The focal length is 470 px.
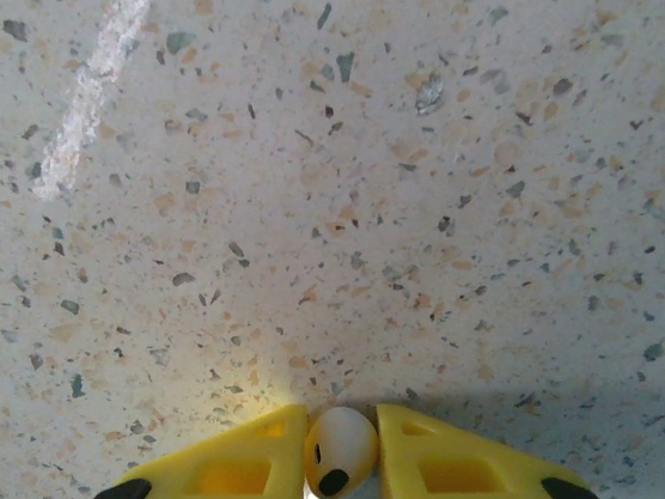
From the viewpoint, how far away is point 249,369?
90mm

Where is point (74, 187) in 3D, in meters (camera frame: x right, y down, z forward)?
(-0.044, -0.011, 0.079)

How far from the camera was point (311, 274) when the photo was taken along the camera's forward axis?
8.2 centimetres

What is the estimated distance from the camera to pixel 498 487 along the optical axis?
0.063m

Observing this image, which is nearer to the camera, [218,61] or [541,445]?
[218,61]

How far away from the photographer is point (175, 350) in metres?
0.089

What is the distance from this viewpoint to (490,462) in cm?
6.7

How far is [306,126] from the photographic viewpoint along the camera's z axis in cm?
7.4

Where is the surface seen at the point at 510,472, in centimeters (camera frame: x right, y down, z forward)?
(2.4, 3.1, 6.4)

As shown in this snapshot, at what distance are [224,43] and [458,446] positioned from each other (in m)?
0.071

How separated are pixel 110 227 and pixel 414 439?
0.062m

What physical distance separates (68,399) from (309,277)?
0.057m

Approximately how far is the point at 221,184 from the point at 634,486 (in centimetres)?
10.2

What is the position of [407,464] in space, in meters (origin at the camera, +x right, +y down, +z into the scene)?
(0.011, 0.031, 0.066)

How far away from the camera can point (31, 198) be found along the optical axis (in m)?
0.080

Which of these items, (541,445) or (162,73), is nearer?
(162,73)

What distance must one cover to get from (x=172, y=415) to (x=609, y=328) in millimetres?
85

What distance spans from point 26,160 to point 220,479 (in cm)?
6.1

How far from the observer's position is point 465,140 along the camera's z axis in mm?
74

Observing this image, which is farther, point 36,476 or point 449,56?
point 36,476

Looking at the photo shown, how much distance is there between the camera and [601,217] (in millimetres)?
77
